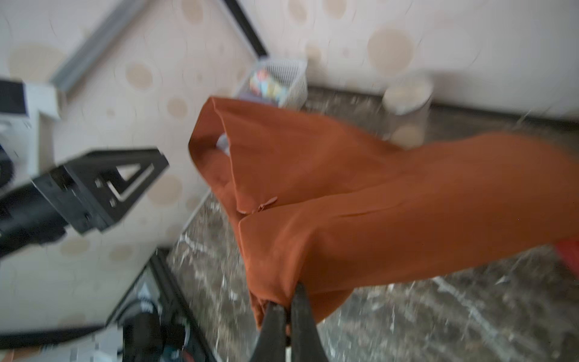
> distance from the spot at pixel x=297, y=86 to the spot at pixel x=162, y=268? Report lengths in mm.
686 mm.
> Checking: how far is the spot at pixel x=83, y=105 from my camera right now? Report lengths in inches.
19.0 in.
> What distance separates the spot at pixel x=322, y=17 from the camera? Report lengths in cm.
49.2 cm.
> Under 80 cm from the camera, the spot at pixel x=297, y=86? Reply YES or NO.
YES.
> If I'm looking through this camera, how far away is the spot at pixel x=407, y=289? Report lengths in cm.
34.7 cm.
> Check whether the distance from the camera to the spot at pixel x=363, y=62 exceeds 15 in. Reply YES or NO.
YES.
